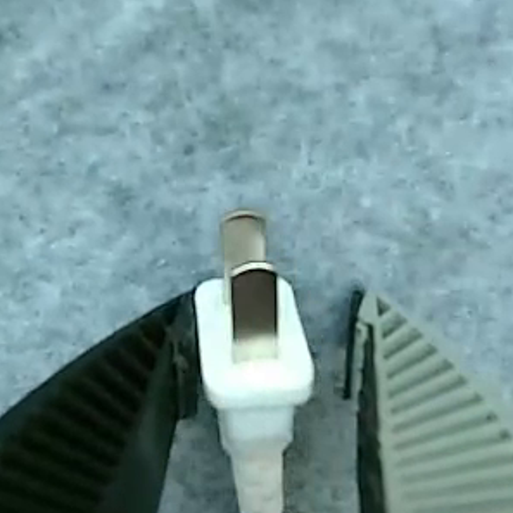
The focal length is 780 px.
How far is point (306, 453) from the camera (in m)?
0.135
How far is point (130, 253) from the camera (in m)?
0.114
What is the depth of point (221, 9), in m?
0.098
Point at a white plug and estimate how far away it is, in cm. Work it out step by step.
Pixel: (256, 354)
Endpoints: (204, 383), (309, 353)
Apparent span = sqrt((309 - 204)**2 + (383 - 353)**2) = 109 px
Real span ~ 1.5 cm
Distance = focal length * real span / apparent span = 780 * 1.5 / 109 = 10.7 cm
